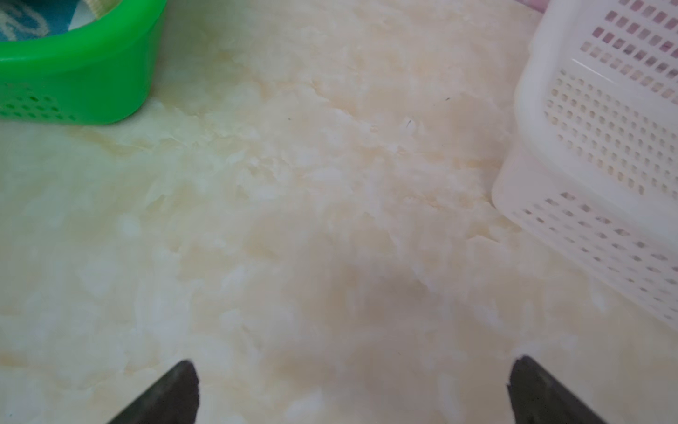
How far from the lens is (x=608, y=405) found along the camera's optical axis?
0.660ft

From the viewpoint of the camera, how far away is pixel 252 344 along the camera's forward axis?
195mm

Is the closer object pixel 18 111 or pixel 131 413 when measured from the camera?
pixel 131 413

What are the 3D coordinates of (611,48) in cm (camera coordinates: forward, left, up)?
(27.4, -25.4, 14.3)

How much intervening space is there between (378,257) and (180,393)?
150mm

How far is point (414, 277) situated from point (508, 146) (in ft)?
0.46

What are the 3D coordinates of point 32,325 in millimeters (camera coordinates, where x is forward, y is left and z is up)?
(188, 173, -60)

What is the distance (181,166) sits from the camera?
229 mm

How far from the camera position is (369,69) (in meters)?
0.28

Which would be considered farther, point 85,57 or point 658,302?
point 658,302

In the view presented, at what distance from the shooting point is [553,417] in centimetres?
7.4

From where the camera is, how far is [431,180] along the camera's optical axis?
9.65 inches

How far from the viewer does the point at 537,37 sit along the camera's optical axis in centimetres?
16.2

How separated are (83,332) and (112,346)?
0.02 metres

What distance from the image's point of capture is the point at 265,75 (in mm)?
265

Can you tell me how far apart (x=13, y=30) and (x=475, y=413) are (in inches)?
14.57

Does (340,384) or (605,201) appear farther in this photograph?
(340,384)

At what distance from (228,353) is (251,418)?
3.5cm

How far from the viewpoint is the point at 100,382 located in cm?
18.2

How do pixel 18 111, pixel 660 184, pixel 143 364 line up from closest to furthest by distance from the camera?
1. pixel 143 364
2. pixel 18 111
3. pixel 660 184

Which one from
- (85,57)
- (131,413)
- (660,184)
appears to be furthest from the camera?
(660,184)

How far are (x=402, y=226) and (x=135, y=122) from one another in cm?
21.2

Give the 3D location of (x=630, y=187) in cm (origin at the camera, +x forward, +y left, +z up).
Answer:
(25.0, -24.4, 2.0)
